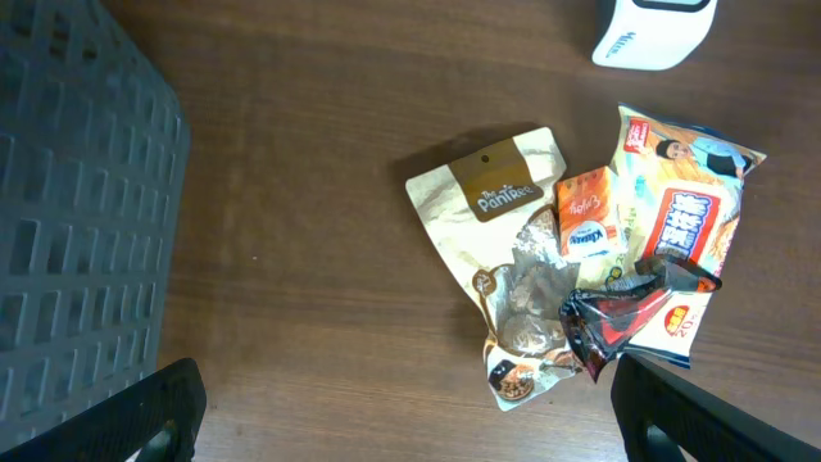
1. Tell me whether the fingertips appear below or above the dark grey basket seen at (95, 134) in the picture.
below
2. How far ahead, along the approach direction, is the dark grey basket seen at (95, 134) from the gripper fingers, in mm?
184
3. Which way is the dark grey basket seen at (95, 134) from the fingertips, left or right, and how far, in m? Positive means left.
0.195
